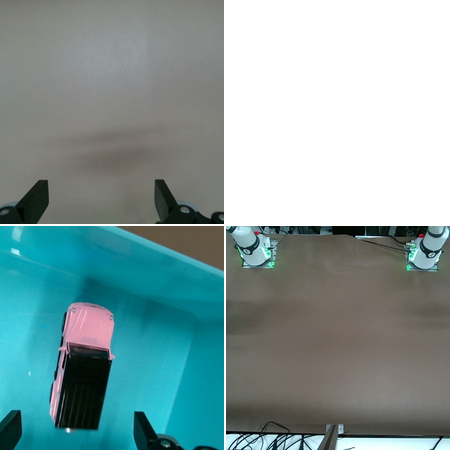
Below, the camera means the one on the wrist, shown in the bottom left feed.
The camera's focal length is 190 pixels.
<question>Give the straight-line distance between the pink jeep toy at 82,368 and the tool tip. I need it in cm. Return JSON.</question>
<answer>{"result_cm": 4}</answer>
